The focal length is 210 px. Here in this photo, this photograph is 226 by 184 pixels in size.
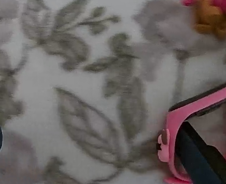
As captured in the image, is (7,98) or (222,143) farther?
(7,98)

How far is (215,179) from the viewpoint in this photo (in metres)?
0.073

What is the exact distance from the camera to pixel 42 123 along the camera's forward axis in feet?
0.431

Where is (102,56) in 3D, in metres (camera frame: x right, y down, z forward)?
(-0.007, -0.023, 0.136)

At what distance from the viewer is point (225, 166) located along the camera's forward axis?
0.077m

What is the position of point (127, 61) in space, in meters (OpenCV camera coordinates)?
(0.010, -0.019, 0.133)

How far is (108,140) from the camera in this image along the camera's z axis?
0.124 metres

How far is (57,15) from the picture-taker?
0.477 ft

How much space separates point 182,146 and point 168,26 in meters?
0.078

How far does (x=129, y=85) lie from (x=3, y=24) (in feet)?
0.384

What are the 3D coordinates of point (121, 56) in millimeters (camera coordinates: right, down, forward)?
(5, -23, 134)

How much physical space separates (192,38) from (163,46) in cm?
2.2

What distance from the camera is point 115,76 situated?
0.132 m

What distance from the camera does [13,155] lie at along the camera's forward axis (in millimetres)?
129

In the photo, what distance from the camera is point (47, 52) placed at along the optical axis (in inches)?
5.57

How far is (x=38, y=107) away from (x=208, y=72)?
114mm

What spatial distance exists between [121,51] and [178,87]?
0.043 metres

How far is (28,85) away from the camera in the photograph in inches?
5.44

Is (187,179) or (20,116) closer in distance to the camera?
(187,179)

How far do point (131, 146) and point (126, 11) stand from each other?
0.299ft
